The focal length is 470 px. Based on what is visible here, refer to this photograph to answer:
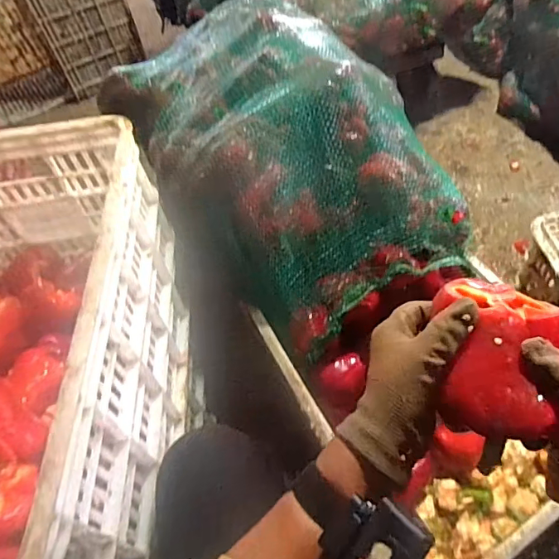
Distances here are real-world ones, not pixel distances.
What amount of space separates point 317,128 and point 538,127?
0.906m

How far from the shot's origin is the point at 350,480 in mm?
310

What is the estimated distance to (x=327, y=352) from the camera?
0.727 m

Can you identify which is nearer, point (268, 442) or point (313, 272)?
point (313, 272)

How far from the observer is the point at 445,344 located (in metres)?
0.312

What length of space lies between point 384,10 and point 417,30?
0.378 ft

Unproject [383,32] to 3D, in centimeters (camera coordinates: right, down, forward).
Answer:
(27.0, -64.3, 113.1)

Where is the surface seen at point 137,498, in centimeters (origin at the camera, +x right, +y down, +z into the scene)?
(-13.3, 20.8, 50.8)

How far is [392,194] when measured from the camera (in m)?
0.704

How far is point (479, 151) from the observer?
126.7 cm

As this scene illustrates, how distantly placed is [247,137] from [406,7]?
0.758 m

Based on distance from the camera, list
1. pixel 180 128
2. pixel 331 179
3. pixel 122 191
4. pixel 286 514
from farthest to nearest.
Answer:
pixel 180 128 > pixel 331 179 > pixel 122 191 > pixel 286 514

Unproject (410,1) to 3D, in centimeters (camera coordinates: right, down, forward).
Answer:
(33.8, -71.9, 110.5)

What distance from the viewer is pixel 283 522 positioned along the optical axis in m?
0.316

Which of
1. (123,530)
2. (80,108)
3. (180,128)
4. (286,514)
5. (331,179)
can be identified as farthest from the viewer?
(80,108)

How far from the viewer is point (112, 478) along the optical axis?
460 mm

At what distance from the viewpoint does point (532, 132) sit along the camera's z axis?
1.246 m

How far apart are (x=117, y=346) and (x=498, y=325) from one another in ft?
1.193

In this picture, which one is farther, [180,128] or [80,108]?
[80,108]

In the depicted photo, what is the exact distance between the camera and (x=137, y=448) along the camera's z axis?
517mm

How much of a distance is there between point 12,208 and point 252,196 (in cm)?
34.5

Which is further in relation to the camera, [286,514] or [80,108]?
[80,108]

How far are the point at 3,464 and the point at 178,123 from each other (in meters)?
0.521
